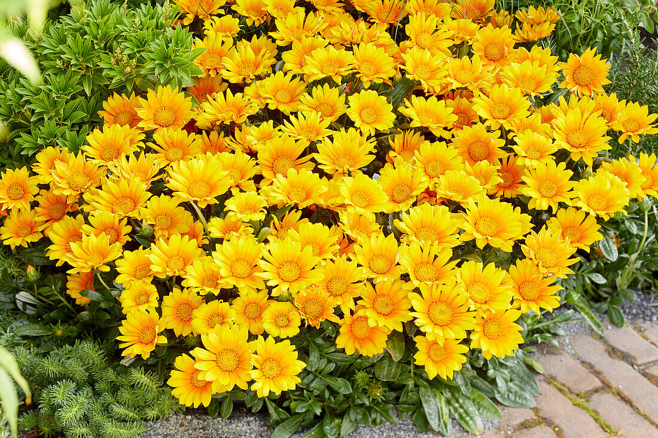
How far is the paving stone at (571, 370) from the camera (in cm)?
226.2
